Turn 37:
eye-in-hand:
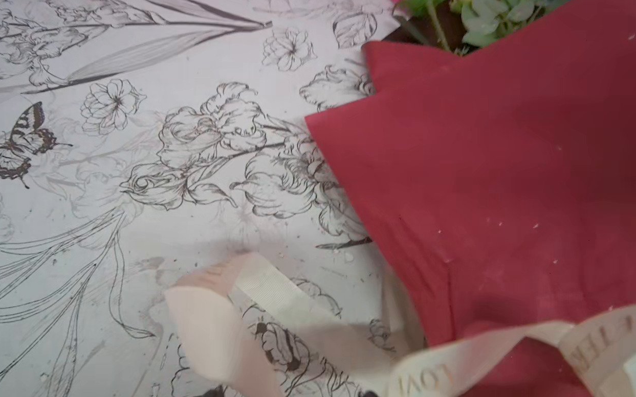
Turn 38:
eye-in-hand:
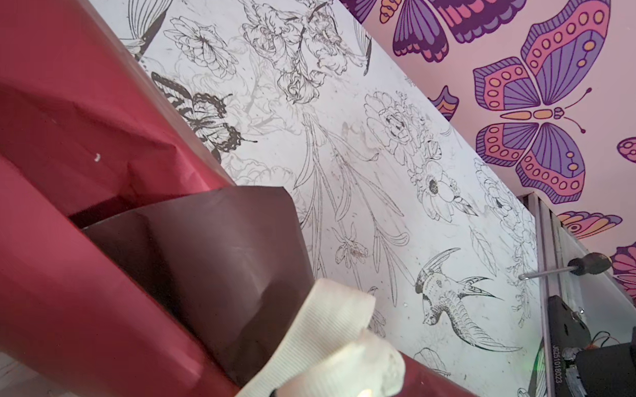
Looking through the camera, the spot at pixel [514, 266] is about 18 in away.
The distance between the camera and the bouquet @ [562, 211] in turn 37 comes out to 9 in.
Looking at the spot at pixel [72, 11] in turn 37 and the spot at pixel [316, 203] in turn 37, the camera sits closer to the spot at pixel [316, 203] in turn 37.
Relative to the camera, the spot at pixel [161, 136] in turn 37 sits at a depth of 11 in.
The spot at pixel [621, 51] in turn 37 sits 11 in from the camera.
